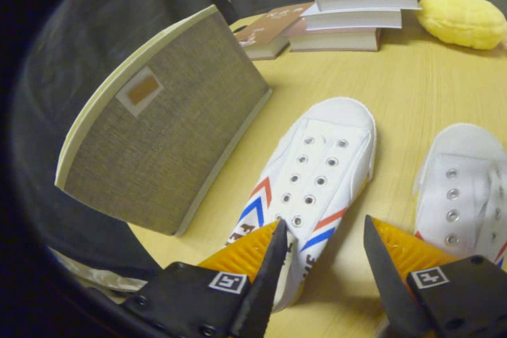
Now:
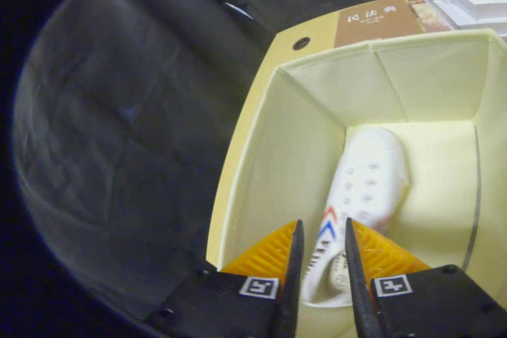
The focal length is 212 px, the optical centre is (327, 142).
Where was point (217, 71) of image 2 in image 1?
hidden
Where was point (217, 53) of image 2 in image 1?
hidden
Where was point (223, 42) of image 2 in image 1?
hidden
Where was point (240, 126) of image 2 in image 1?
hidden
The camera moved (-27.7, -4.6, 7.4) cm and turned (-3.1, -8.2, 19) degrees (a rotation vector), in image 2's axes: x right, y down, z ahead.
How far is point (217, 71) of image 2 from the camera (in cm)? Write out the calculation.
Same point in image 1: hidden, so can't triangulate
Depth by eye ≈ 60.2 cm
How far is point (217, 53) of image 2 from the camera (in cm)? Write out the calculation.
Same point in image 1: hidden, so can't triangulate
Depth by eye ≈ 58.9 cm
